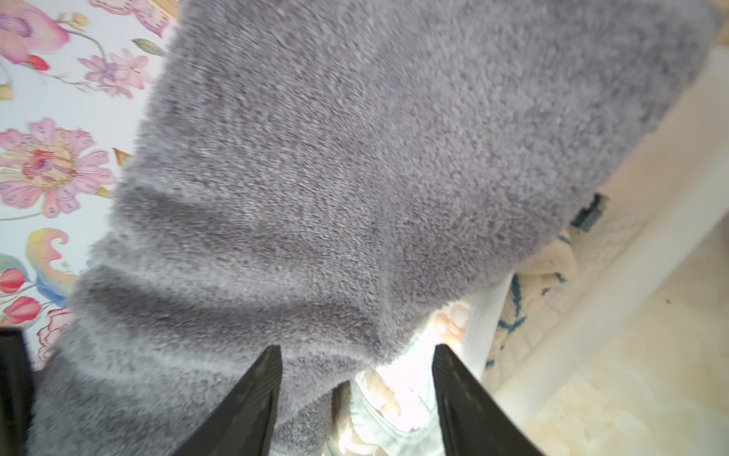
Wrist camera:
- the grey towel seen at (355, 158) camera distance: 132 mm.
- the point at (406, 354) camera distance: 165 mm.
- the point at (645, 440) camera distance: 153 mm.
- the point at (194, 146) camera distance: 117 mm.
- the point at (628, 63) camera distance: 82 mm.
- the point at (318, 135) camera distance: 125 mm.
